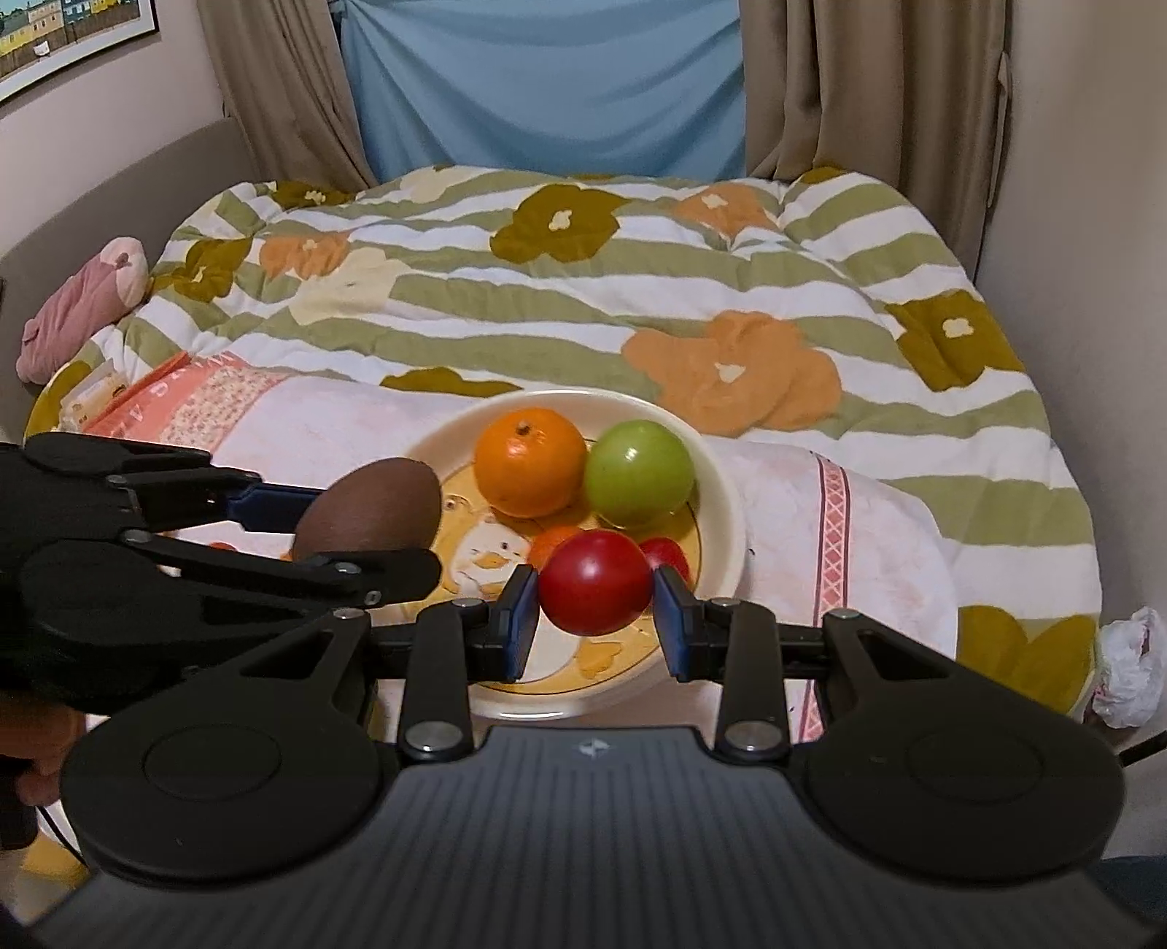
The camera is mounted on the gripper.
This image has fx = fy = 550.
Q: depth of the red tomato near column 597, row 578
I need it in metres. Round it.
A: About 0.13 m from the camera.
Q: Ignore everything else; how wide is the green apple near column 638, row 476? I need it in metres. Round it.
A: Close to 0.05 m.
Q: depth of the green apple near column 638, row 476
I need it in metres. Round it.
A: About 0.26 m.
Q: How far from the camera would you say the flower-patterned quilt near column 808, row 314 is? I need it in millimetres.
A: Its depth is about 690 mm.
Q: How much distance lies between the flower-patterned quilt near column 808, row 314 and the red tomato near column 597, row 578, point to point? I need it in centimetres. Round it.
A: Estimated: 67 cm.
